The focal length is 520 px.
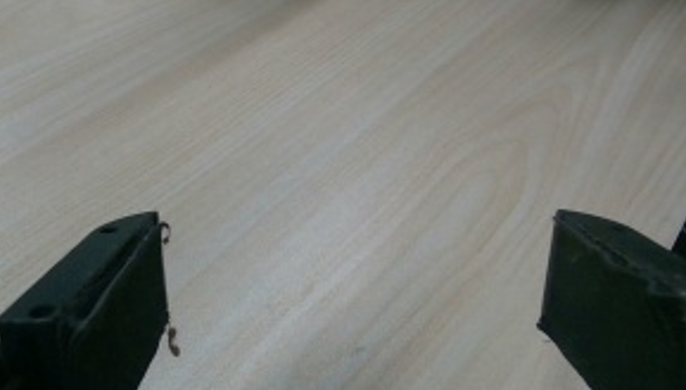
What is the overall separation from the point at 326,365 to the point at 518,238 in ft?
0.258

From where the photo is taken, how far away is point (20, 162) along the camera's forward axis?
0.170 metres

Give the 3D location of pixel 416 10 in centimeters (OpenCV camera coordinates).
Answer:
(3.5, -9.0, 25.4)

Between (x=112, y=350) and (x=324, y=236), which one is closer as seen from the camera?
(x=112, y=350)

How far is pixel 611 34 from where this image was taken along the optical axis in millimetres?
260

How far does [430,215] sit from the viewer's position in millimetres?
177

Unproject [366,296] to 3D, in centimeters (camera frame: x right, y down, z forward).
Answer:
(0.7, 3.0, 15.5)

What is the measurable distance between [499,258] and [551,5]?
0.540ft

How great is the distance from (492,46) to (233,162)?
13.6 centimetres

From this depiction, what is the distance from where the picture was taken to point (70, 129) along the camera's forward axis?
0.596 feet

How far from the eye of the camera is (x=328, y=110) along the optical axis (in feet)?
0.666

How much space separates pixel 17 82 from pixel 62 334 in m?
0.172

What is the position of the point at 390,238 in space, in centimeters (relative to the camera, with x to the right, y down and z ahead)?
(1.5, 1.4, 16.9)

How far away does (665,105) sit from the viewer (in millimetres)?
230

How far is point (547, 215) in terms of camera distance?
0.184 meters

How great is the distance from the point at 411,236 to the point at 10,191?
0.434ft

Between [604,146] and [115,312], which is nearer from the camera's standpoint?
[115,312]

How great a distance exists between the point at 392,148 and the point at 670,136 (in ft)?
0.387

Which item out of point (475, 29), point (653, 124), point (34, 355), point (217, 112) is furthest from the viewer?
point (475, 29)

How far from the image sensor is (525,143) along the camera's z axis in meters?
0.205

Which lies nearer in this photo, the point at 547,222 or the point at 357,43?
the point at 547,222

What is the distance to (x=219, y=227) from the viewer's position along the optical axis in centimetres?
16.4

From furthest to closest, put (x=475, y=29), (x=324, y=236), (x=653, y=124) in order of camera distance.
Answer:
(x=475, y=29)
(x=653, y=124)
(x=324, y=236)
